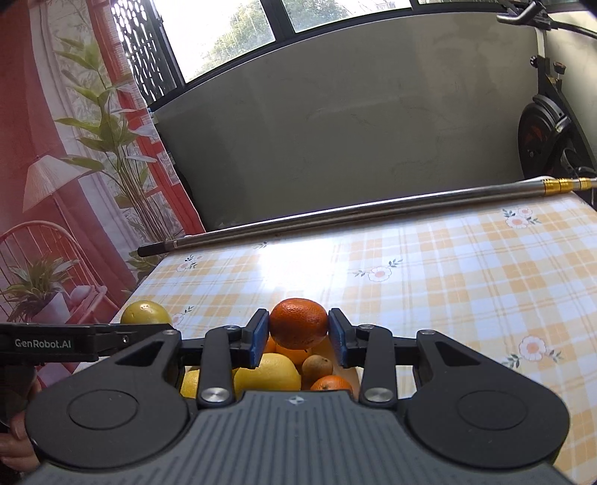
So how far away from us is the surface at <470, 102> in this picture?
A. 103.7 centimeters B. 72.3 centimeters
A
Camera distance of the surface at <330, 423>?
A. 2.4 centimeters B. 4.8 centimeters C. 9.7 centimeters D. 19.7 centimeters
B
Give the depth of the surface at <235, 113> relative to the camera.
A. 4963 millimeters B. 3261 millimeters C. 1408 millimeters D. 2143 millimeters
C
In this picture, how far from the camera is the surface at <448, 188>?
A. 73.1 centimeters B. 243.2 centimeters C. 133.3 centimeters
C
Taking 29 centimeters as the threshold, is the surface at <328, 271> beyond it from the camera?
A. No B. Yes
B
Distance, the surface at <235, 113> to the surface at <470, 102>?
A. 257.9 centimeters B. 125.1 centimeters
B
